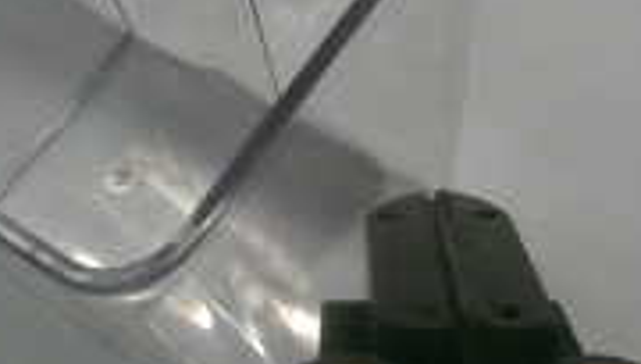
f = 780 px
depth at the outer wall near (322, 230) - 15.2 centimeters
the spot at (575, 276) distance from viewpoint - 14.4 centimeters
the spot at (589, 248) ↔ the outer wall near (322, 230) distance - 5.2 centimeters
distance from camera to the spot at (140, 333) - 14.7 centimeters
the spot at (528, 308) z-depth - 7.9 centimeters
